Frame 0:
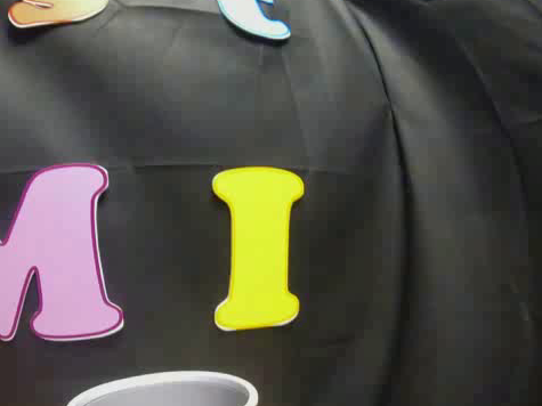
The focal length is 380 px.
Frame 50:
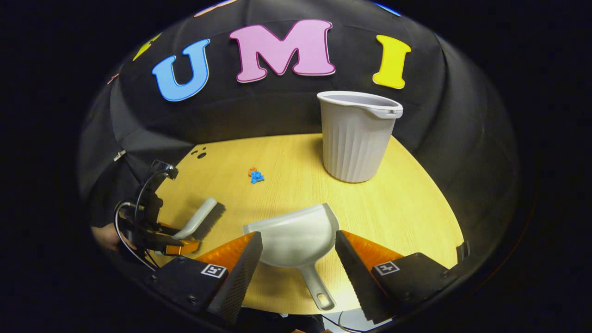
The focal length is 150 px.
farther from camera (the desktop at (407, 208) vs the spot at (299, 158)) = the spot at (299, 158)
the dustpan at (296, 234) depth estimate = 28.6 cm
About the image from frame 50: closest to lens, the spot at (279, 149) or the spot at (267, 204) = the spot at (267, 204)
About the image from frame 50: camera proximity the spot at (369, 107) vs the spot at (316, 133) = the spot at (369, 107)
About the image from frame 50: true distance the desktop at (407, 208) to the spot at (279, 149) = 49.7 cm
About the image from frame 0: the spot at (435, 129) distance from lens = 75.8 cm
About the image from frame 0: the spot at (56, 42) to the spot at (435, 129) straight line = 80.0 cm
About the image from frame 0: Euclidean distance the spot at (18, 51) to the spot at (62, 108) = 19.4 cm
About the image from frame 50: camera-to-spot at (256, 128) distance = 63.6 cm
